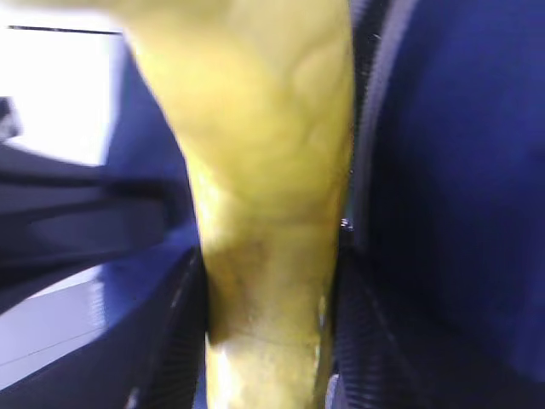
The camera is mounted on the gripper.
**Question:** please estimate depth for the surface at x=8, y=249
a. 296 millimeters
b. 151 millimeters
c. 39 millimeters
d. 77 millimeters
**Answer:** b.

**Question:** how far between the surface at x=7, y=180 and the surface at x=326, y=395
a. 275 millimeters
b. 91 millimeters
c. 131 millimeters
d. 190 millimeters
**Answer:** c.

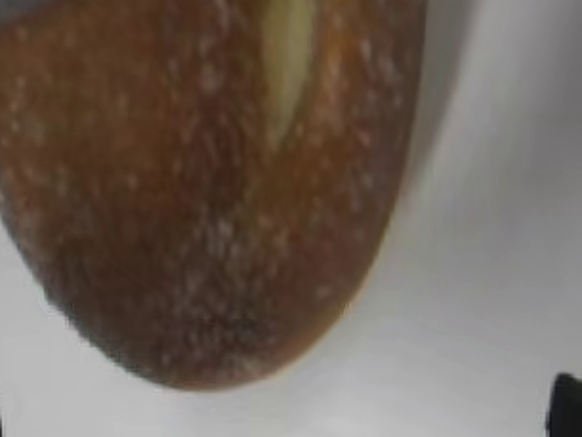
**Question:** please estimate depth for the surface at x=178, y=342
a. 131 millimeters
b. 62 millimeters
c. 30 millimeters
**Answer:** a.

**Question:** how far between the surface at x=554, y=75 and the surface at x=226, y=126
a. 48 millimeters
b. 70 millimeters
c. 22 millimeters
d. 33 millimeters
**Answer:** b.

